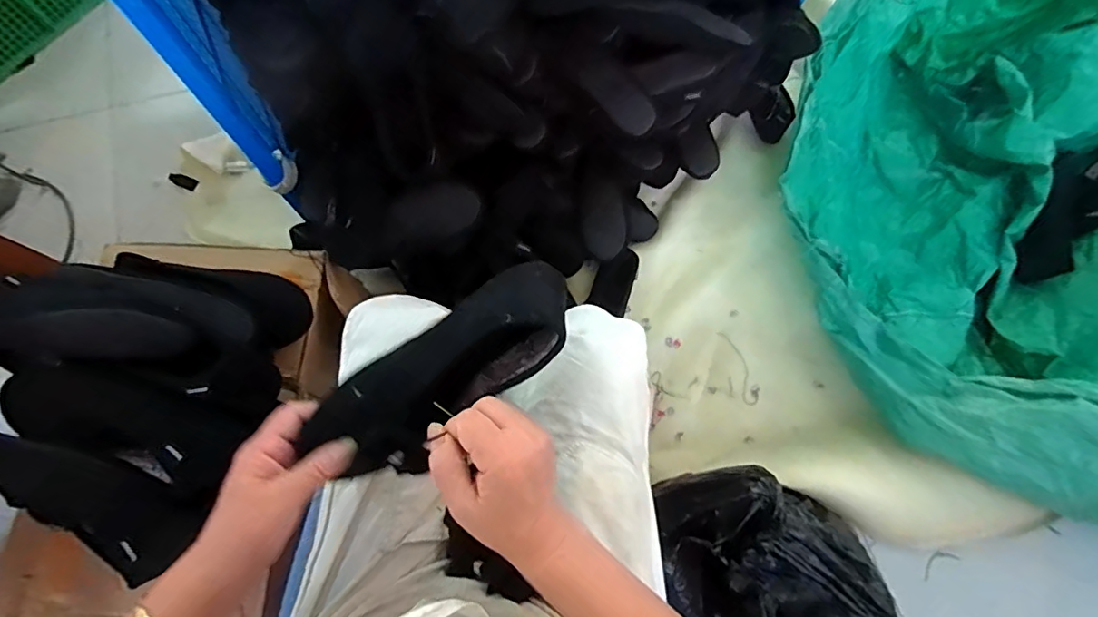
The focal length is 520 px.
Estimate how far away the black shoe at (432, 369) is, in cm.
43.5
